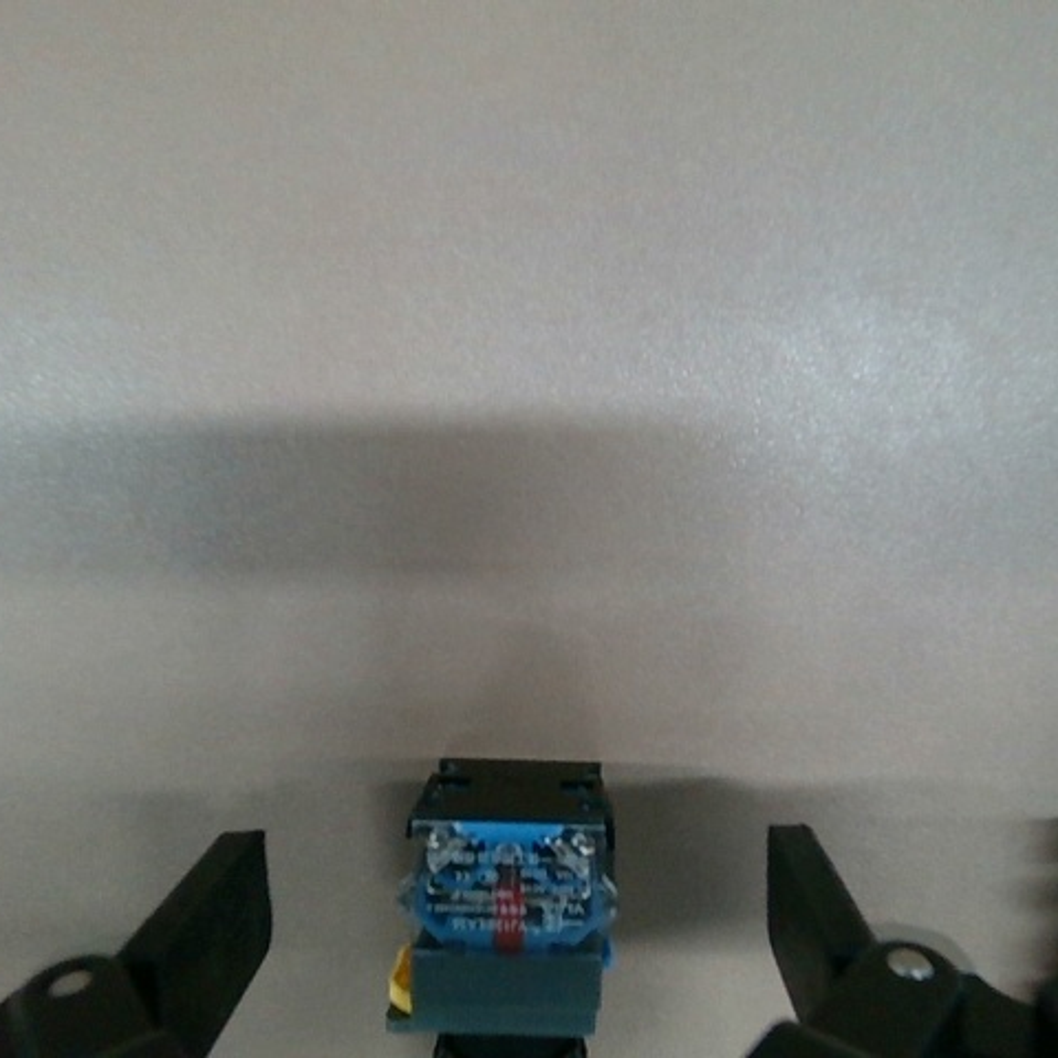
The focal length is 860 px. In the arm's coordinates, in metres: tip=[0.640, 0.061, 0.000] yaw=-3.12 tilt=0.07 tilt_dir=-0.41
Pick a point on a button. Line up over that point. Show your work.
Button: pixel (512, 849)
Where the gripper would land: (518, 843)
Gap right in the picture ≈ 0.002 m
Gap up in the picture ≈ 0.011 m
Picture right, in the arm's axes = (cos(yaw), sin(yaw)) = (cos(-3.12), sin(-3.12)) = (-1.000, -0.022)
Picture up, in the arm's axes = (-sin(yaw), cos(yaw)) = (0.022, -1.000)
Move = gap right × picture right + gap up × picture up = 0.002 × (-1.000, -0.022) + 0.011 × (0.022, -1.000) = (-0.002, -0.011) m
Goal = tip + move = (0.640, 0.061) + (-0.002, -0.011) = (0.638, 0.050) m
Distance to move = √((-0.002)² + (-0.011)²) = 0.011 m
Lined up to begin with (within 0.02 m)? 0.011 < 0.02, so yes
